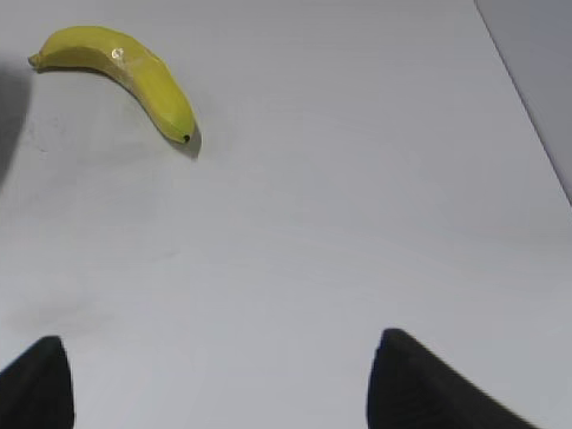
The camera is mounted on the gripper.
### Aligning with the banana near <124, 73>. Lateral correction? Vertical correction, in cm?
Left: 7 centimetres / up: 2 centimetres

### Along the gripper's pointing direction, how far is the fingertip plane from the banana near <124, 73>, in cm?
40 centimetres

